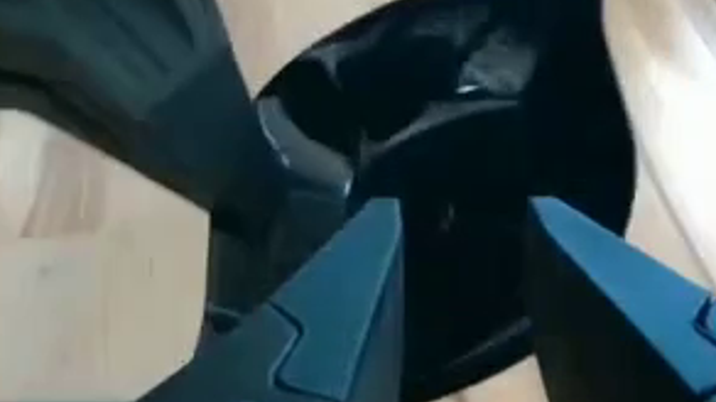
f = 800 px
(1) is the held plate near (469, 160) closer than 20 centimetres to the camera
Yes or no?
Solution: Yes
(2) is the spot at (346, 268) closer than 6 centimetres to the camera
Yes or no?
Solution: No
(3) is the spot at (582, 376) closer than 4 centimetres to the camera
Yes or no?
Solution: No
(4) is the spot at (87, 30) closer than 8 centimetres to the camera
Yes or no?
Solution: No
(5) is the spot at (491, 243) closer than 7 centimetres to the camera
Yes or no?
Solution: No
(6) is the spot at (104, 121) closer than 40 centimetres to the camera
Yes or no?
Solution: Yes
